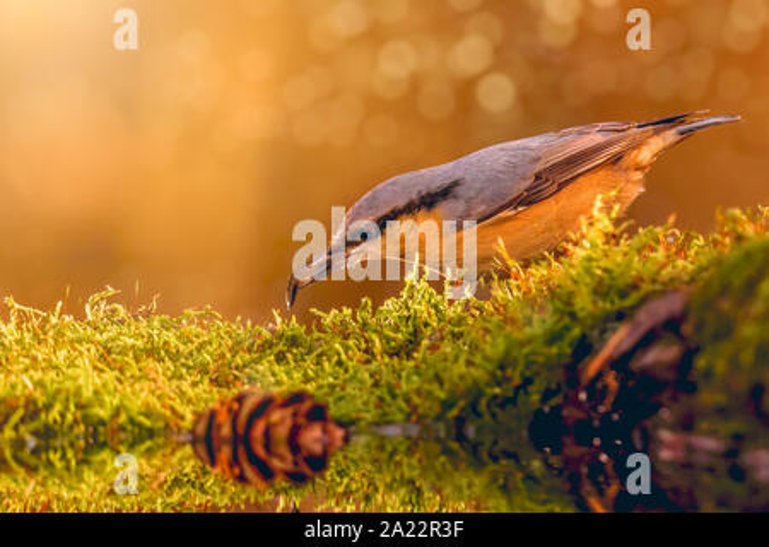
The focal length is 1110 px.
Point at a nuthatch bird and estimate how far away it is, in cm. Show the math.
Location: (518, 187)
Edge pixels: (289, 279), (737, 118)
Size in pixels = sqrt((737 - 289)**2 + (279 - 118)**2) = 476 px
Actual size ~ 13.5 cm
Depth = focal length * actual size / size in pixels = 1110 * 13.5 / 476 = 31.5 cm
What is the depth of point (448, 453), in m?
0.202
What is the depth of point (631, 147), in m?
0.324
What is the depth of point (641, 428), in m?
0.202
